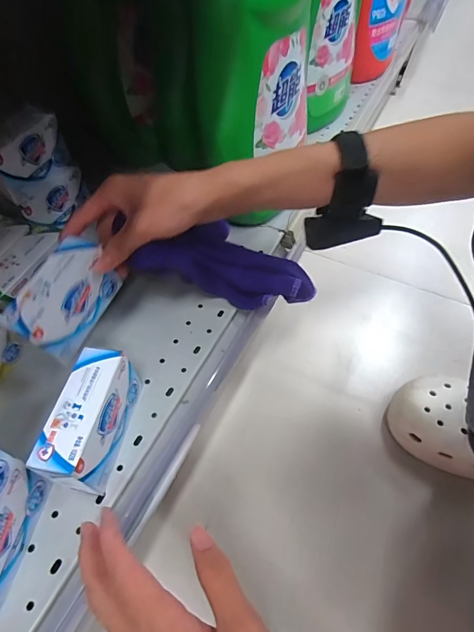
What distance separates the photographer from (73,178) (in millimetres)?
473

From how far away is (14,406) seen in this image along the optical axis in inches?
13.59

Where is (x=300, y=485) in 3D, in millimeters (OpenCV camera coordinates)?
(75, 200, 443)

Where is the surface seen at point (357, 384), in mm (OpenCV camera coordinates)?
(167, 96, 521)

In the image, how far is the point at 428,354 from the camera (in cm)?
55.1

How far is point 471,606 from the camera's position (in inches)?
14.83

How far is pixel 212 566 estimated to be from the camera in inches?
8.09

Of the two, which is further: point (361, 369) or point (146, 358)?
point (361, 369)

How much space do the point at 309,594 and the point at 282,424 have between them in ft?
0.569

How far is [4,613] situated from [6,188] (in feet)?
1.239

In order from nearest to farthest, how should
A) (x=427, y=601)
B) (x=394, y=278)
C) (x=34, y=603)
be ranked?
(x=34, y=603) < (x=427, y=601) < (x=394, y=278)

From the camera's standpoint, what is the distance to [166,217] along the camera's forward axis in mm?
307

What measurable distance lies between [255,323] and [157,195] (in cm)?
17.9

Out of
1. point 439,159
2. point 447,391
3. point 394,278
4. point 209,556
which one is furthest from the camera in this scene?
point 394,278

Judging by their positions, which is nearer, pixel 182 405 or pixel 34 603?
pixel 34 603

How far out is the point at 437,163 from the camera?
1.019 feet

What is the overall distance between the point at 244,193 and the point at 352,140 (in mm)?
103

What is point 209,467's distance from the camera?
0.453 m

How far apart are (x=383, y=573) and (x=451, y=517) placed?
0.102 meters

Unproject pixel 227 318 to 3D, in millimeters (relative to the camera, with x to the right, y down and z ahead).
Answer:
(-10, 3, 401)

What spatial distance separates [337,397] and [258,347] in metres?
0.126

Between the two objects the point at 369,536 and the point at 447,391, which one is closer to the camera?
the point at 369,536

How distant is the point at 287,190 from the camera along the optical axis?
311 millimetres
